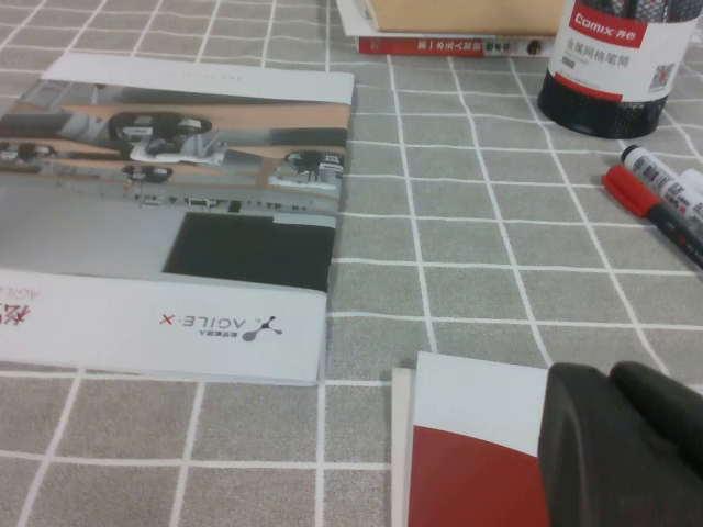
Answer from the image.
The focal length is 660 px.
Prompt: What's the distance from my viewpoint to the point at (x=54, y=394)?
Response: 26.3 cm

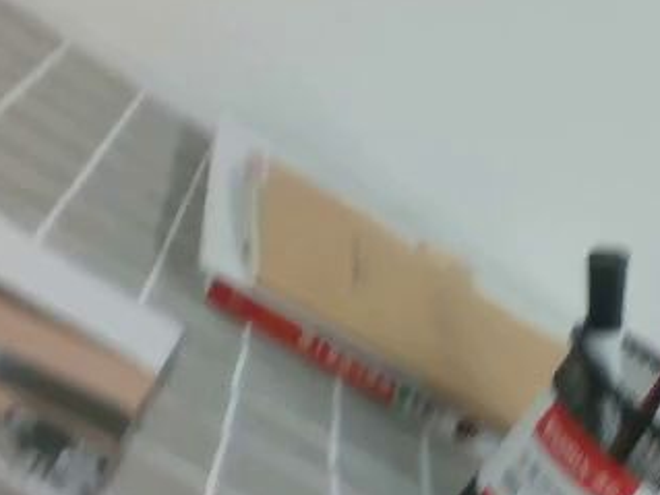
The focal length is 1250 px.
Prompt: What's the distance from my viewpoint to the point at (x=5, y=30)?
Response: 70.8 cm

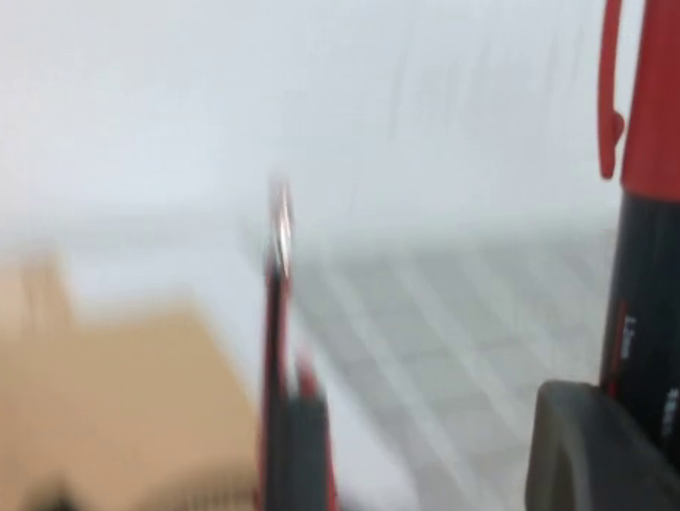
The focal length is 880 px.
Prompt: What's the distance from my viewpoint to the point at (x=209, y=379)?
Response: 45.2 cm

